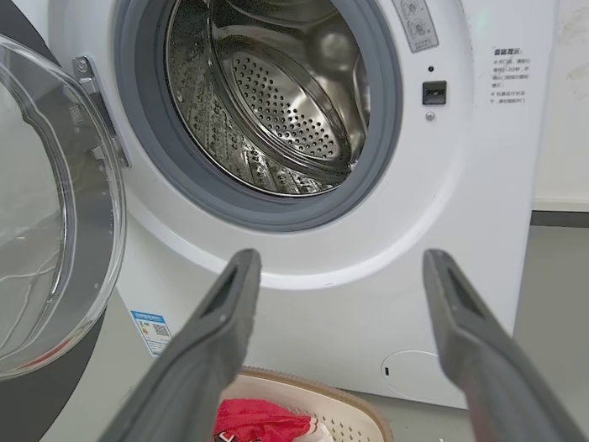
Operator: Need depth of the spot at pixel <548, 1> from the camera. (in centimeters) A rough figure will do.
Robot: 31 centimeters
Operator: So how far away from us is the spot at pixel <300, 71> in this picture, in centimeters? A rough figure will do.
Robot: 81 centimeters
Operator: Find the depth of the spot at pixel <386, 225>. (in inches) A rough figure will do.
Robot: 19 inches
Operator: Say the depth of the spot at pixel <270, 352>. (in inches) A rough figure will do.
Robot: 26 inches
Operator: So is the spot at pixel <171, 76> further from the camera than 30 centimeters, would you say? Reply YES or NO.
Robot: YES
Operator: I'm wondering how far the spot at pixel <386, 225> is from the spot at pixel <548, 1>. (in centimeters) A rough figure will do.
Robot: 26 centimeters
